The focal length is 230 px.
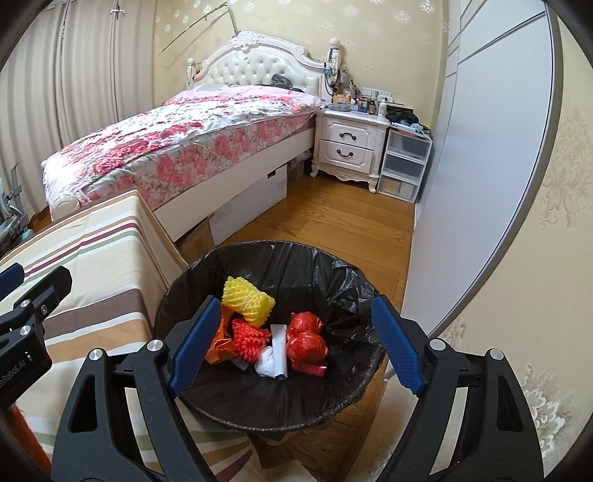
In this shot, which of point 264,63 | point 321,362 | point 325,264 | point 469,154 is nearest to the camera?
point 321,362

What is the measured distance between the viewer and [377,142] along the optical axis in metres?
1.421

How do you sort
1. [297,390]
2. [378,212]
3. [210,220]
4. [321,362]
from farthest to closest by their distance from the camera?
[378,212]
[210,220]
[321,362]
[297,390]

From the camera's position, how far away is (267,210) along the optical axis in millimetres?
1409

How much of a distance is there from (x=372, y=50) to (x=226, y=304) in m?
2.078

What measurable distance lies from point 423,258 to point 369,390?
54.3cm

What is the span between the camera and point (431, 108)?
1.392m

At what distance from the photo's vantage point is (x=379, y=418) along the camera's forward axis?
0.469m

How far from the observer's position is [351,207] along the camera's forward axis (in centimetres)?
148.7

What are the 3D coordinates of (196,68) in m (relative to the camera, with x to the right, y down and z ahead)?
(-1.228, -2.088, 2.015)

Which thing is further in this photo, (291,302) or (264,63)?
(264,63)

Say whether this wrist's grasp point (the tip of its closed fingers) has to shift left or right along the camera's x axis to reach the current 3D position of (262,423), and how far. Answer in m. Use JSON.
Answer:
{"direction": "left", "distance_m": 0.033}

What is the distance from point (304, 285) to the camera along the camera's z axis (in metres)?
0.323

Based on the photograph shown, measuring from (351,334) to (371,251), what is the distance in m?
0.960

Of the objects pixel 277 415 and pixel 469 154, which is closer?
pixel 277 415

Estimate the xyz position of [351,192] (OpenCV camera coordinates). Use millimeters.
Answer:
(400, -349, 1645)

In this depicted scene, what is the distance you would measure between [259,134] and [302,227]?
56.4 centimetres

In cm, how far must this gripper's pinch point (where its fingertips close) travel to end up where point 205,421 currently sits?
16.2

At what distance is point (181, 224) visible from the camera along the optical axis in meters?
0.818

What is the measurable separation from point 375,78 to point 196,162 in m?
1.633

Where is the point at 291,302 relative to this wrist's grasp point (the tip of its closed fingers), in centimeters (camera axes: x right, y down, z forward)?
(-0.9, 5.6, 19.6)

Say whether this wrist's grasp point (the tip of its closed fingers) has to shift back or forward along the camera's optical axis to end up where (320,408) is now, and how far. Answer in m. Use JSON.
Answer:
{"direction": "forward", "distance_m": 0.046}

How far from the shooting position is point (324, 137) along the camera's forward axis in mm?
1560

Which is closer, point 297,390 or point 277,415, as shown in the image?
point 277,415

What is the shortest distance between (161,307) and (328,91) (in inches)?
77.55

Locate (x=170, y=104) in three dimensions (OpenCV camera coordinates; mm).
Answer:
(-1291, -1369, 1762)

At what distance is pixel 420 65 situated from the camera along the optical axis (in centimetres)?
123.2
